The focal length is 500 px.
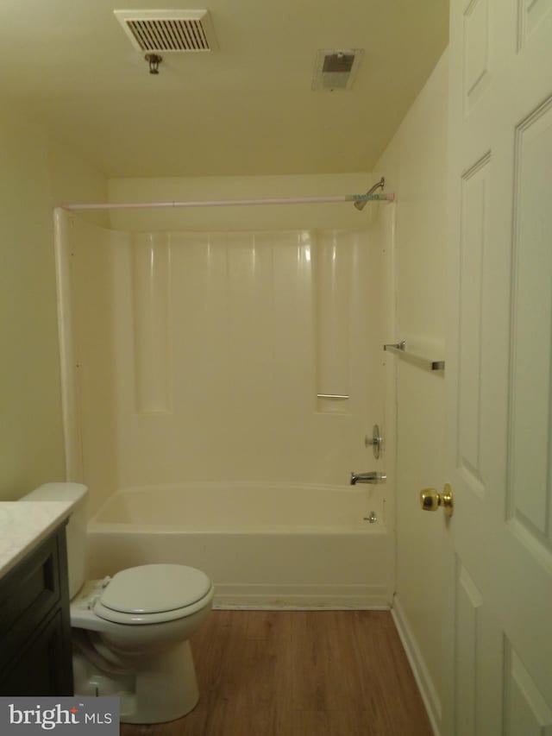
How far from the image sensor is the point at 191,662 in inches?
71.9

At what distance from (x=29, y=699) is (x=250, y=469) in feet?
6.42

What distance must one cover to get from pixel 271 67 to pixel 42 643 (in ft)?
5.92

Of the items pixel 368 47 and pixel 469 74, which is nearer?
pixel 469 74

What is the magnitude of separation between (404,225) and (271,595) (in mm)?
1794

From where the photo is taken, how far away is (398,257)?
2.25m

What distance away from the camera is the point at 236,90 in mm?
1782

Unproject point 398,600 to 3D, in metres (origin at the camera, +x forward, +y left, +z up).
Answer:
(2.30, -0.56, -1.06)

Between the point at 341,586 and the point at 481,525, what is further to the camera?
the point at 341,586

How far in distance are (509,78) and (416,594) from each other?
1.81 meters

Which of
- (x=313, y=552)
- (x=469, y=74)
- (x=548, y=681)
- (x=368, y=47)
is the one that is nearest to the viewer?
(x=548, y=681)

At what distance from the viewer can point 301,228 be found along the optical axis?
9.87 feet

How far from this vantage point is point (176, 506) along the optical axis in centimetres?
306

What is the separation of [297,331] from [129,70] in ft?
5.54

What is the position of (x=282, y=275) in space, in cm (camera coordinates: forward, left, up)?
(301, -4, 55)

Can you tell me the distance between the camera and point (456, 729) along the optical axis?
109 cm

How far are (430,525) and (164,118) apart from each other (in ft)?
6.14

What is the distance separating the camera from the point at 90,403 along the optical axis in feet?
8.68

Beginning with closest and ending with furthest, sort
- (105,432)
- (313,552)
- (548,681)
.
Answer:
(548,681), (313,552), (105,432)

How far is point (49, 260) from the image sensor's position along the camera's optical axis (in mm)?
2219

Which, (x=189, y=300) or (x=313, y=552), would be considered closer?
(x=313, y=552)

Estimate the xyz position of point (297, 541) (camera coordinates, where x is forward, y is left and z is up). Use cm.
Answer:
(236, -10, -81)

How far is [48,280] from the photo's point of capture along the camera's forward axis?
2.21 m
